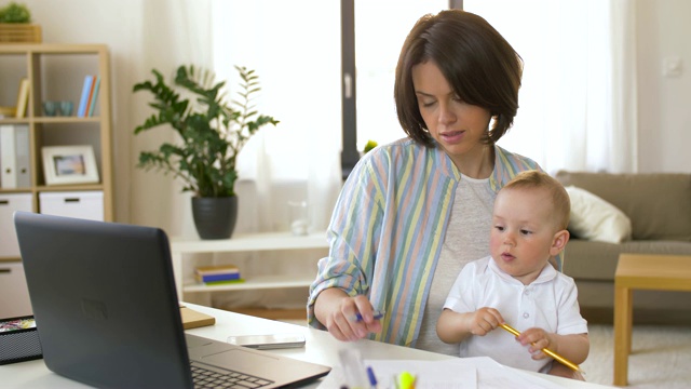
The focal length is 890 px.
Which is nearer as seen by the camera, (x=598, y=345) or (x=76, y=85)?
(x=598, y=345)

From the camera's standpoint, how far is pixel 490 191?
1.91m

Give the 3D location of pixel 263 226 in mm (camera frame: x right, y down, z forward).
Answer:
(-480, 187, 5242)

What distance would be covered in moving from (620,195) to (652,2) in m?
1.23

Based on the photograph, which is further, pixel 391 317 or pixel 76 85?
pixel 76 85

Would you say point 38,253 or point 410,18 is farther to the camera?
point 410,18

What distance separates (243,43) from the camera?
512 centimetres

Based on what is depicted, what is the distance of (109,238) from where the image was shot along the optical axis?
114cm

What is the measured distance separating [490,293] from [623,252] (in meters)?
2.94

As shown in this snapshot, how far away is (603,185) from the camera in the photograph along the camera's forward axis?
509 centimetres

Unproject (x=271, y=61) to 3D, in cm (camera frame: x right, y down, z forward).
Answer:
(-43, -77, 515)

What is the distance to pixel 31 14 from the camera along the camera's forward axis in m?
4.98

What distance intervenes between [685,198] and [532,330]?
383 cm

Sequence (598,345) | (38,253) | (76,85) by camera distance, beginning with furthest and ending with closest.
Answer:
(76,85) > (598,345) > (38,253)

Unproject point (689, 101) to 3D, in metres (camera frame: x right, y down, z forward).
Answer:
(2.07, -0.56, 5.36)

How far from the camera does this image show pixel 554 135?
17.5ft

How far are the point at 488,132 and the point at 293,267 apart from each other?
136 inches

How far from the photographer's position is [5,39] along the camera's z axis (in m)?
4.73

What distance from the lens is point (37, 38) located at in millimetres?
4758

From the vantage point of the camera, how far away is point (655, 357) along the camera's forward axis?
3936mm

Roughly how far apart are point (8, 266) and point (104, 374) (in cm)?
357

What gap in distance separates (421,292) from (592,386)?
0.56 meters

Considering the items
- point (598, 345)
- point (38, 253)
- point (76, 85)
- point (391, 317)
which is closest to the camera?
point (38, 253)
